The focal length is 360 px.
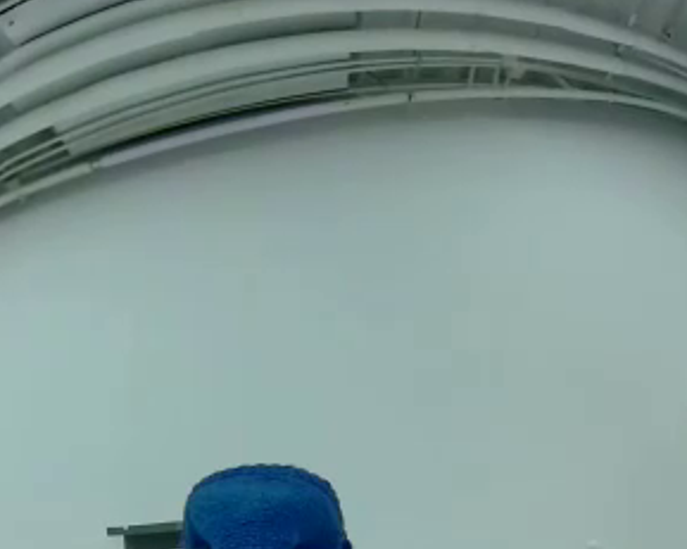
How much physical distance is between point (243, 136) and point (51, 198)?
92.4 centimetres

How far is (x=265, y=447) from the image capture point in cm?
78.0

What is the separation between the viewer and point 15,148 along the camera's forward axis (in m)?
1.204

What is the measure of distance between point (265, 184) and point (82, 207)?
0.782m

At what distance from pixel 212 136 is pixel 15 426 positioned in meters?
1.316

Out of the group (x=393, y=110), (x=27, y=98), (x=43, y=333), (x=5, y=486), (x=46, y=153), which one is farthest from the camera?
(x=393, y=110)

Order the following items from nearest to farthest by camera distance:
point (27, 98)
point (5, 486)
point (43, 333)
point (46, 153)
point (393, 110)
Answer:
point (5, 486) → point (43, 333) → point (27, 98) → point (46, 153) → point (393, 110)

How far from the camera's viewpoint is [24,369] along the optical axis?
2.760 feet

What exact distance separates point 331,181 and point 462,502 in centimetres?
112.9

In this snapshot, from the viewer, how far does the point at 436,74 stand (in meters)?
1.833

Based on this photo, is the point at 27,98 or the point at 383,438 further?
the point at 27,98

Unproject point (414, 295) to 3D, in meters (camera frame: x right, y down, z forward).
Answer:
(0.212, 0.059, 1.097)

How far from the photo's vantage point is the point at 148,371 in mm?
877

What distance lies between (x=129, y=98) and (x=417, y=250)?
125.8 centimetres

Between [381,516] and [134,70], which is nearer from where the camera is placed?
[381,516]

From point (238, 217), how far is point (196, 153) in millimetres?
480

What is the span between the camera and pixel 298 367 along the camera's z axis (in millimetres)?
925

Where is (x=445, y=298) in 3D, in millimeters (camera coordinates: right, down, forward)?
(306, 64, 1101)

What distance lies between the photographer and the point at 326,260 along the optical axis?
45.46 inches

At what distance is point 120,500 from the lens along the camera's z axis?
0.648 meters

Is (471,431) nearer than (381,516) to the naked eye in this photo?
No

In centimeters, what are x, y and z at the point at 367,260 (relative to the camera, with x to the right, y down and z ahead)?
(7.4, -4.5, 116.6)

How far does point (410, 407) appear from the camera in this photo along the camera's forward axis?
2.898 feet
